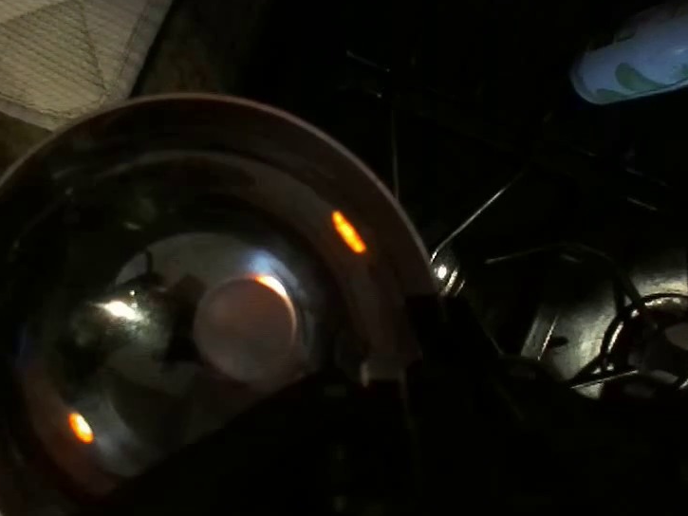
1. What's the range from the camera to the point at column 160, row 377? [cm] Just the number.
20.5
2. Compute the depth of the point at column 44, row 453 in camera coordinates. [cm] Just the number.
18.6
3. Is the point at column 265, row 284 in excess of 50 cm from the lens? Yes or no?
No.
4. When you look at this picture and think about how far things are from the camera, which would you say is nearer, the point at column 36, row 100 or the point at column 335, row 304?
point at column 335, row 304
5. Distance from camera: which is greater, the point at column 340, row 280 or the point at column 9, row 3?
point at column 9, row 3
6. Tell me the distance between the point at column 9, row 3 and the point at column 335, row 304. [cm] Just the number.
26.4
